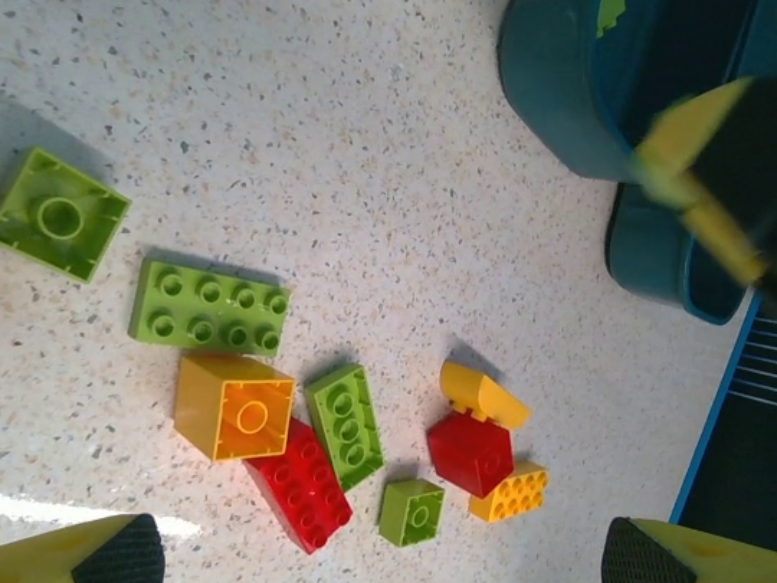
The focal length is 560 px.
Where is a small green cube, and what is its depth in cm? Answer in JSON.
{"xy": [410, 513], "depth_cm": 32.7}
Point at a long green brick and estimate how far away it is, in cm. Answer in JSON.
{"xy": [187, 307], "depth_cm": 22.0}
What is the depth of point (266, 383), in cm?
21.4
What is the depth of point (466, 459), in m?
0.33
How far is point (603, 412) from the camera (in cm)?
50.8
